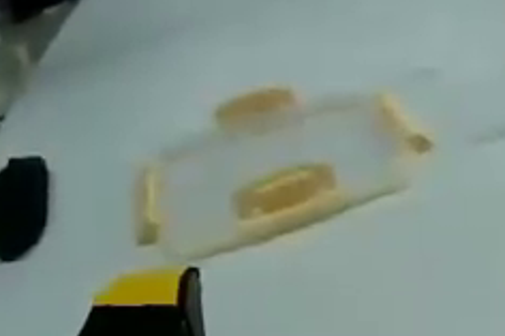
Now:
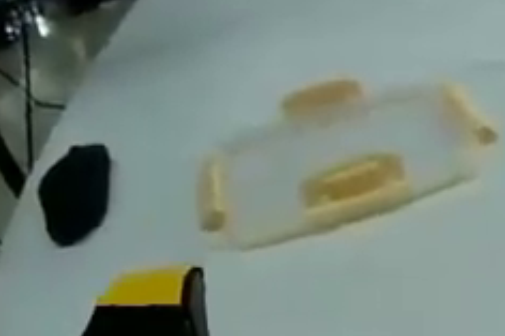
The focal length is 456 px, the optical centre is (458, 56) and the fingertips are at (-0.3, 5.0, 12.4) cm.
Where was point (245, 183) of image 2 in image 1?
[180, 193]
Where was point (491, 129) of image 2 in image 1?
[425, 137]
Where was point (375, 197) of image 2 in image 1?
[307, 208]
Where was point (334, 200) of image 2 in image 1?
[267, 212]
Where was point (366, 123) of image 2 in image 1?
[301, 131]
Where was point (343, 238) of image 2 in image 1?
[277, 249]
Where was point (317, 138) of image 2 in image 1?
[252, 146]
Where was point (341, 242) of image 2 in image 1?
[276, 253]
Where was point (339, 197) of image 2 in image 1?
[271, 210]
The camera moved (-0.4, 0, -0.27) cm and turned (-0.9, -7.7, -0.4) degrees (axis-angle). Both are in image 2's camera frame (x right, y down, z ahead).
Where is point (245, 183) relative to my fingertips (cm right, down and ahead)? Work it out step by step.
In image 1: (180, 193)
Lens distortion: too large to triangulate
Estimated depth: about 27.8 cm
Right of the camera: about -14.5 cm
Down from the camera: about 8.6 cm
From the fingertips = (right, down, depth) - fingertips = (-14.5, 8.6, 27.8) - (-0.3, 5.0, 12.4) = (-14.2, 3.6, 15.4) cm
Would the fingertips close on that exact spot? no
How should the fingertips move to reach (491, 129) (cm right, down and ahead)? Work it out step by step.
In image 1: (425, 137)
Lens distortion: small
Without the rotation = (425, 137) rotated by (0.9, 7.7, 0.4) degrees = (486, 130)
Disparity in x = 486 - 491 = -5 px, too small to triangulate
Estimated depth: about 30.4 cm
Right of the camera = (x - centre x) * depth / focal length = (491 - 458) * 30.4 / 456 = 2.2 cm
Down from the camera = (y - centre y) * depth / focal length = (129 - 56) * 30.4 / 456 = 4.9 cm
From the fingertips = (right, down, depth) - fingertips = (2.2, 4.9, 30.4) - (-0.3, 5.0, 12.4) = (2.5, -0.1, 18.0) cm
Would the fingertips close on that exact spot? no
